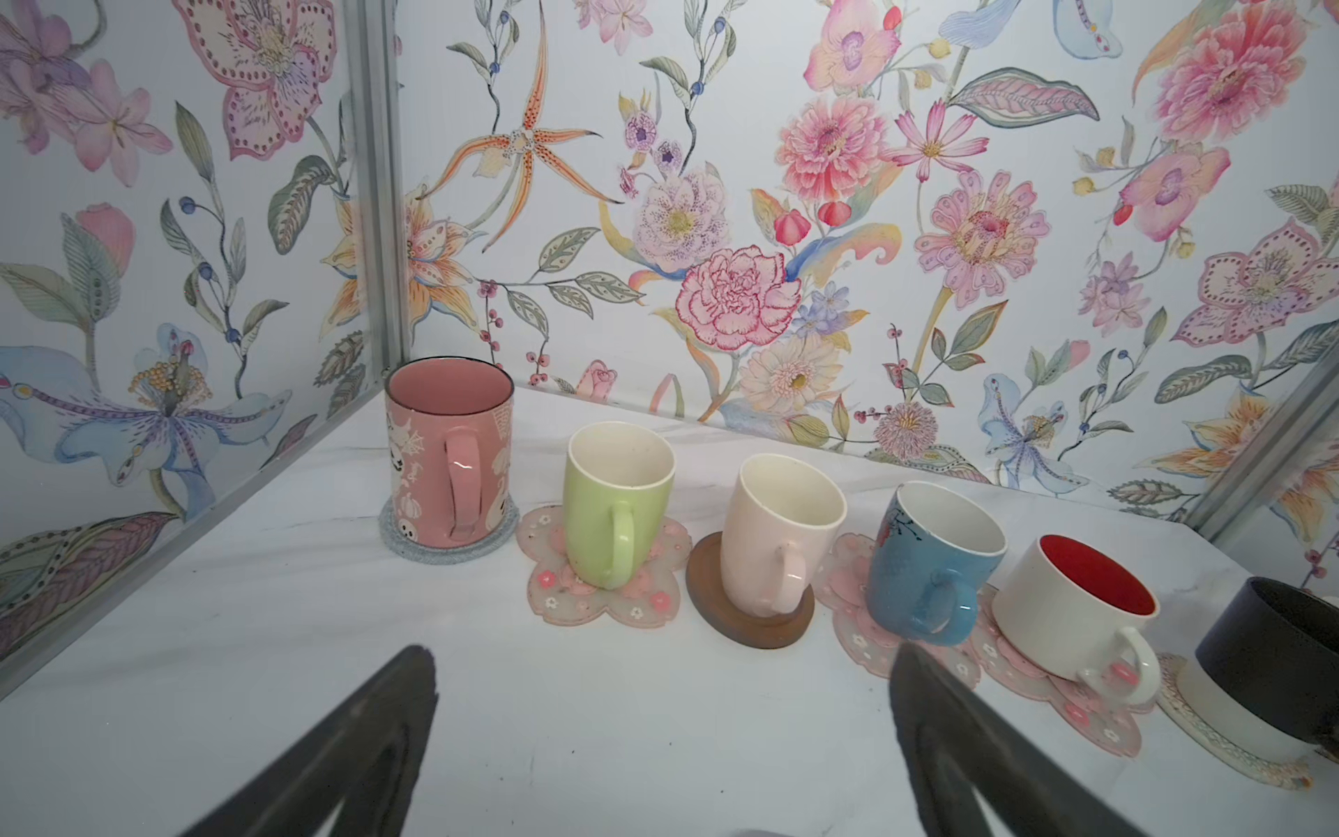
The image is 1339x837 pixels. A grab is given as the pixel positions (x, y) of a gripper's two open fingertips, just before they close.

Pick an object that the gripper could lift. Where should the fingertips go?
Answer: [[466, 437], [515, 457]]

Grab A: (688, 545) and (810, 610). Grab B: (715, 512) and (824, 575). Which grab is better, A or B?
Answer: B

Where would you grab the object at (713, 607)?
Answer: [[721, 502], [836, 555]]

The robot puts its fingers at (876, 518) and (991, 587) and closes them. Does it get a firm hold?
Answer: Yes

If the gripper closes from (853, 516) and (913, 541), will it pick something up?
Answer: Yes

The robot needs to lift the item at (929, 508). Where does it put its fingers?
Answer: [[879, 513], [992, 583]]

